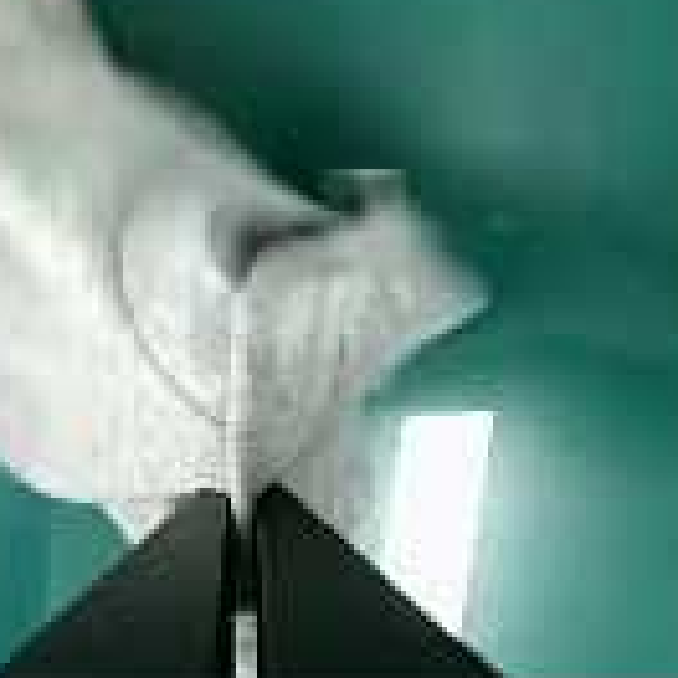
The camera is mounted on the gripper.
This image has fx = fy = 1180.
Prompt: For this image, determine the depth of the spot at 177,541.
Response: approximately 13.9 cm

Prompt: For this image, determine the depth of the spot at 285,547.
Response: approximately 13.8 cm

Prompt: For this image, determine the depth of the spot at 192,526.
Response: approximately 14.4 cm

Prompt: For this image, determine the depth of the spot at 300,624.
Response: approximately 12.0 cm

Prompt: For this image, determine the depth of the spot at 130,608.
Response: approximately 12.1 cm

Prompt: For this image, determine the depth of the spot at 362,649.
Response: approximately 11.4 cm

